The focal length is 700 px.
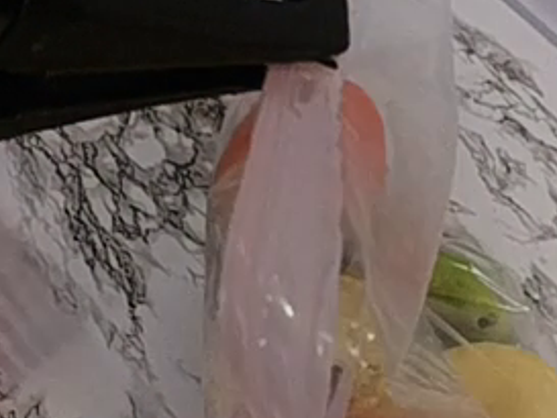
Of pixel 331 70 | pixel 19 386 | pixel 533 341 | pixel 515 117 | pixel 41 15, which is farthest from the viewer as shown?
pixel 515 117

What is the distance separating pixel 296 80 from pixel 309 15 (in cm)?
1.3

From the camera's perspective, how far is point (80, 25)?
89 mm

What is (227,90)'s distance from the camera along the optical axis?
5.79 inches

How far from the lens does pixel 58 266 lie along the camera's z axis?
0.345 m

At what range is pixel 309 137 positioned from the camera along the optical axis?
0.131 metres

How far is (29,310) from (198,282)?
0.291 ft

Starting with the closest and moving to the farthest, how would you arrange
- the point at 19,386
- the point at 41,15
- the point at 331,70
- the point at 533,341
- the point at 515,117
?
the point at 41,15 → the point at 331,70 → the point at 19,386 → the point at 533,341 → the point at 515,117

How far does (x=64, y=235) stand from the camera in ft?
1.161

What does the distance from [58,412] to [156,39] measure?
0.253m

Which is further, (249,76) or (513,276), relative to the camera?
(513,276)

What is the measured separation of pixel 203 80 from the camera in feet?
0.461

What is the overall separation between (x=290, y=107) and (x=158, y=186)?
0.842 ft

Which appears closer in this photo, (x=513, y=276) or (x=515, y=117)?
(x=513, y=276)

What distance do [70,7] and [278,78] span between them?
0.199ft

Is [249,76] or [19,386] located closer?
[249,76]

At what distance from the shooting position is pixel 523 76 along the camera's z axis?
1.690ft

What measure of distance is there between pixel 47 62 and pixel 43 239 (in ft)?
0.887

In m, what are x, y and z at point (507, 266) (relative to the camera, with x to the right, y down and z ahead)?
(0.142, 0.036, 0.421)

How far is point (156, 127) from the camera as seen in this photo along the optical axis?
0.402 meters

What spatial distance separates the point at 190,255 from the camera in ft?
1.211

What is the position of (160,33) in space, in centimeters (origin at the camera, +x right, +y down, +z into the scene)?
(-1.8, -2.6, 10.2)

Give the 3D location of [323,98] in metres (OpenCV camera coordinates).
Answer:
(0.009, -0.021, 0.135)
